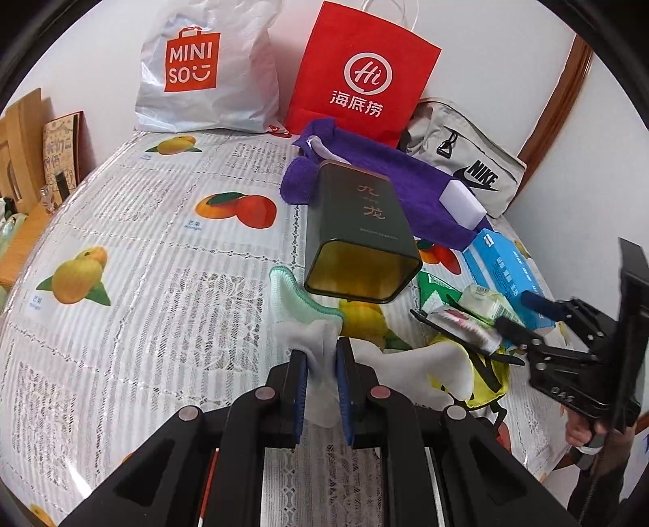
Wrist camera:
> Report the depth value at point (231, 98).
About 27.3cm.
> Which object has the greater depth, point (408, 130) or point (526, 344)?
Point (408, 130).
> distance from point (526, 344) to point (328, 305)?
About 17.3cm.
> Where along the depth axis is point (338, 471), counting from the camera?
About 12.3cm.
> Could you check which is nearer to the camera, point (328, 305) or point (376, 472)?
Point (376, 472).
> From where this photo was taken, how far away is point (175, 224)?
About 20.0cm.
